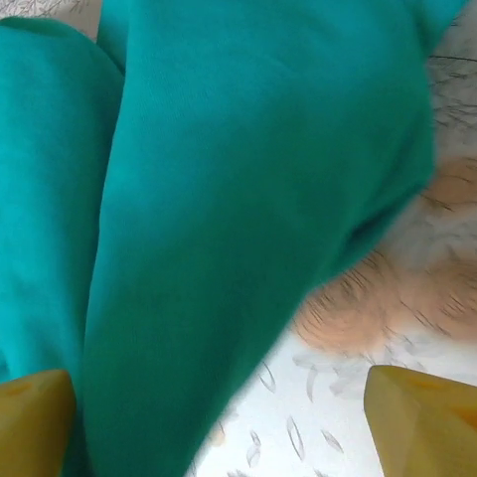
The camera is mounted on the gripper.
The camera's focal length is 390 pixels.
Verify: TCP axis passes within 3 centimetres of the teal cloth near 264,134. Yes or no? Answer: no
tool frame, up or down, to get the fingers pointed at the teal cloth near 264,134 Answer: up
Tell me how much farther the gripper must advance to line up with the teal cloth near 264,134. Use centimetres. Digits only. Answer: 2.9
